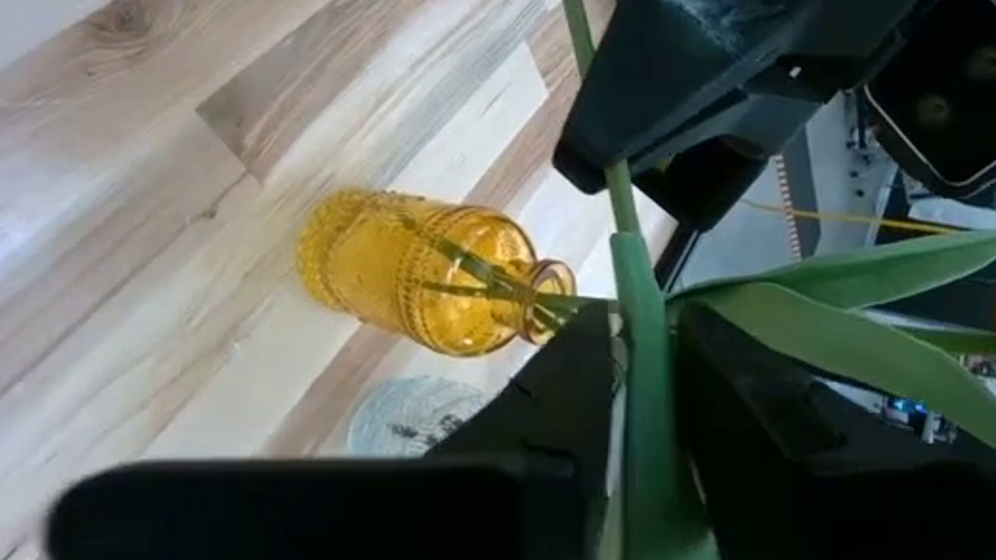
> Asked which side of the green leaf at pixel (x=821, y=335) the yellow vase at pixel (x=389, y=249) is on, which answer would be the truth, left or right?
Left.
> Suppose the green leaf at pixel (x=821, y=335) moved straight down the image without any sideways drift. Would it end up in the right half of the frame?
Yes.
